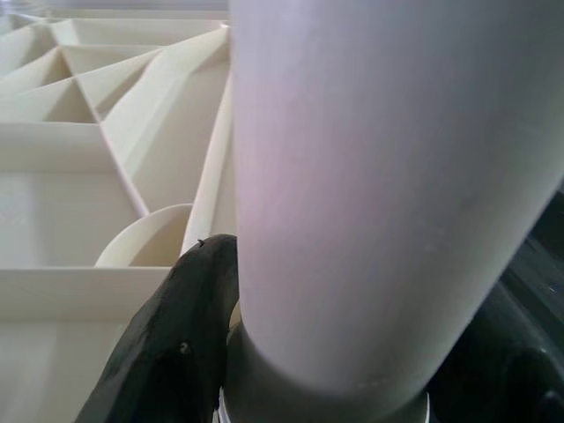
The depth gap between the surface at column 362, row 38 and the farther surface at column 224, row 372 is 26 millimetres.
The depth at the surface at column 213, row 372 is 61 millimetres.
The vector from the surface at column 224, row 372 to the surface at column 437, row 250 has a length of 43 millimetres.
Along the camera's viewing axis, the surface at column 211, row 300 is 63 millimetres out.
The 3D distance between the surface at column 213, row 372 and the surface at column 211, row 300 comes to 12 millimetres.
